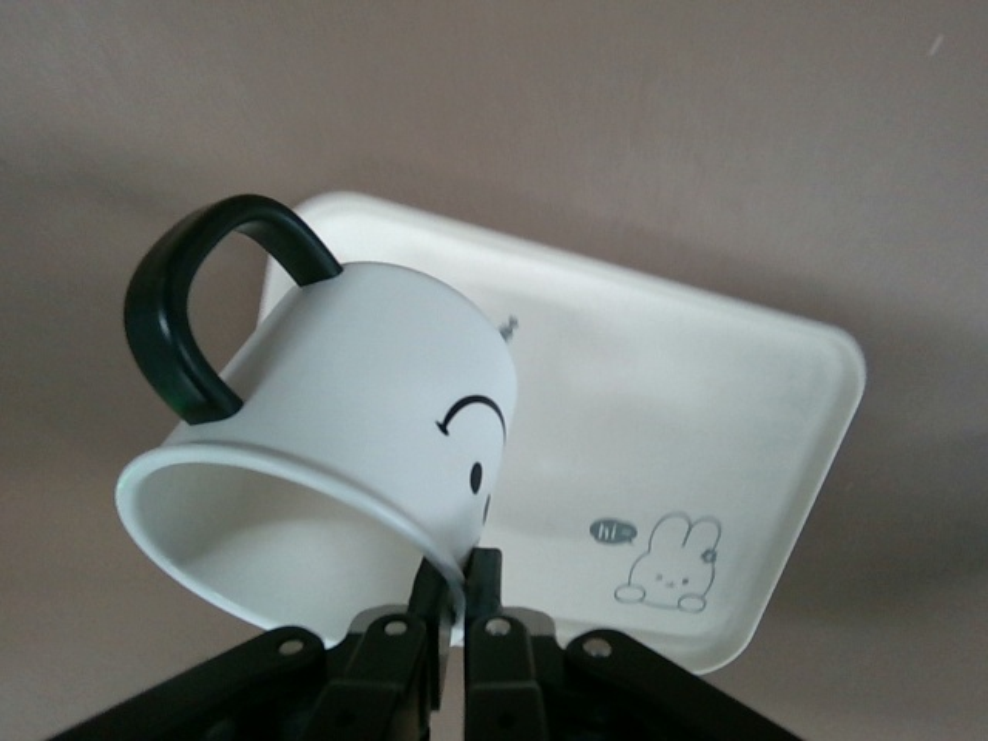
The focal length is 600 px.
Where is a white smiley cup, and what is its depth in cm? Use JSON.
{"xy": [334, 462], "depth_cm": 12.1}
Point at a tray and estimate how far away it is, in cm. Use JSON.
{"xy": [684, 416], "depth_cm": 32.0}
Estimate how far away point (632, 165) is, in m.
0.280
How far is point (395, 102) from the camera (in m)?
0.260
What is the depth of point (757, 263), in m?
0.302
